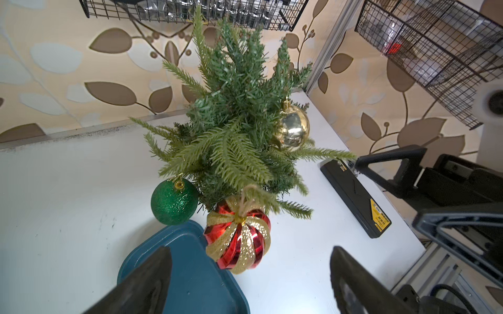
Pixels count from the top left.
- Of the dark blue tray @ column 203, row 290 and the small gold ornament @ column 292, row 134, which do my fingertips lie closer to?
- the small gold ornament
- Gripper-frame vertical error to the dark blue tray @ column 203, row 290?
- 32.1 cm down
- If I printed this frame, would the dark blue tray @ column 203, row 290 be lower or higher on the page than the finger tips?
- lower
